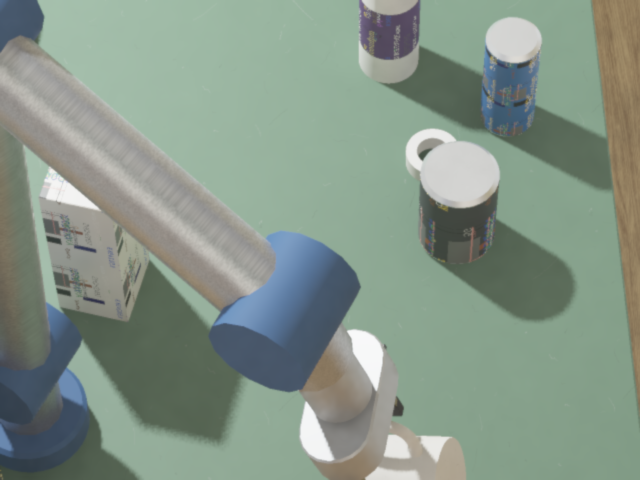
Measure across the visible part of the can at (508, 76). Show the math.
Real span ≈ 5.3 cm
Endpoints: (483, 74), (537, 79)
Span in pixels = √((537 − 483)² + (79 − 74)²) = 54 px
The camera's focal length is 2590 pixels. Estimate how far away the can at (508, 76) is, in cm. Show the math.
Distance = focal length × real span / span in pixels = 2590 × 5.3 / 54 = 254.2 cm
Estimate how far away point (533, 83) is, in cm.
249.7
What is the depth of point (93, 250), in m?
2.35
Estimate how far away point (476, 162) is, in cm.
241.5
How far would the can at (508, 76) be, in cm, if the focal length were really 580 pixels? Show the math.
Distance = focal length × real span / span in pixels = 580 × 5.3 / 54 = 56.9 cm
